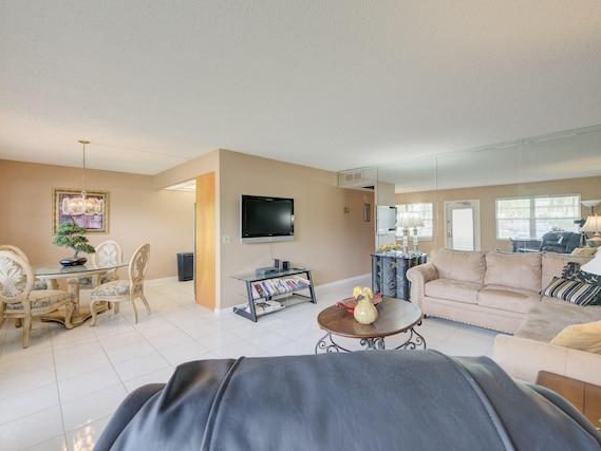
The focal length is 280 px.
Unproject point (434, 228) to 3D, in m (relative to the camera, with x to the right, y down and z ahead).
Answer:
(2.39, 0.06, 5.01)

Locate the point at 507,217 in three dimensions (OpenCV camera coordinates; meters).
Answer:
(3.05, -0.12, 4.16)

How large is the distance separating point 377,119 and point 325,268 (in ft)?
10.8

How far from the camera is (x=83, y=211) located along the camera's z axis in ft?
13.6

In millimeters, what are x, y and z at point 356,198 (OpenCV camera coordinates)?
(1305, -643, 6521)

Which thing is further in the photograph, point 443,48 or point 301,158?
point 301,158

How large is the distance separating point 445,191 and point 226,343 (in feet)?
14.5

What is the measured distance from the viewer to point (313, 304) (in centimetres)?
454

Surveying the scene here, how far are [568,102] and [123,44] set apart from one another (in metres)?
3.80

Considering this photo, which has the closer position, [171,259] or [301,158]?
[301,158]

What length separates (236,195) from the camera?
13.8 feet

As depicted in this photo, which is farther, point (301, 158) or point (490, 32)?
point (301, 158)

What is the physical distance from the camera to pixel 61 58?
6.04ft

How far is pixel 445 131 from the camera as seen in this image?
3.47 metres

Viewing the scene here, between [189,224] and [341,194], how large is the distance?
3.62 meters

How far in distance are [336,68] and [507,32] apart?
105 centimetres

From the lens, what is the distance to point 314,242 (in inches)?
213

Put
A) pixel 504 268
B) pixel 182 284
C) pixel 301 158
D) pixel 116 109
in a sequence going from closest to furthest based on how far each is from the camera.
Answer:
pixel 116 109 < pixel 504 268 < pixel 301 158 < pixel 182 284

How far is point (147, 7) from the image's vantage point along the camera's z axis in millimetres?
1456

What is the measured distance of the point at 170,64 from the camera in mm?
1957

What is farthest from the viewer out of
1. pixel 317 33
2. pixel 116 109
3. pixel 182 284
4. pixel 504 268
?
pixel 182 284

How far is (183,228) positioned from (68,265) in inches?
110

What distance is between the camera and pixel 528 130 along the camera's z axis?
3476mm
